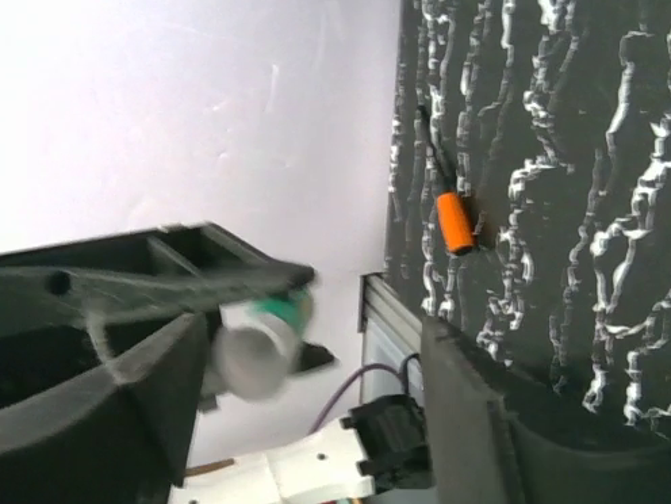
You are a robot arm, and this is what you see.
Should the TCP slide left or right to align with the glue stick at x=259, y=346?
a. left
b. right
a
